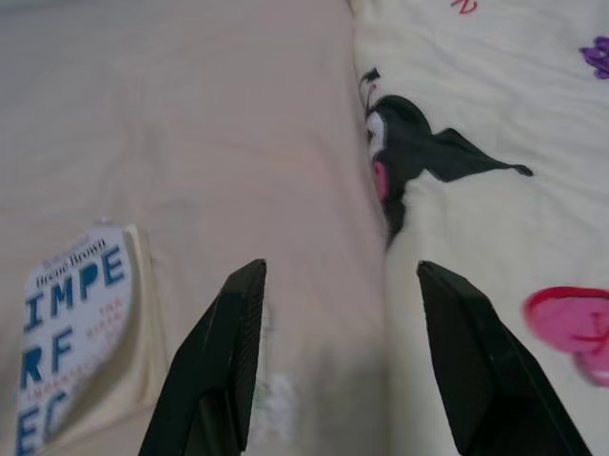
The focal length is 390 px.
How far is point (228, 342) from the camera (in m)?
0.07
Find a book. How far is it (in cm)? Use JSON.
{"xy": [93, 358], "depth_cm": 34.9}
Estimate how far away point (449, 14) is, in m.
0.47
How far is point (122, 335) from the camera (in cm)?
35.2
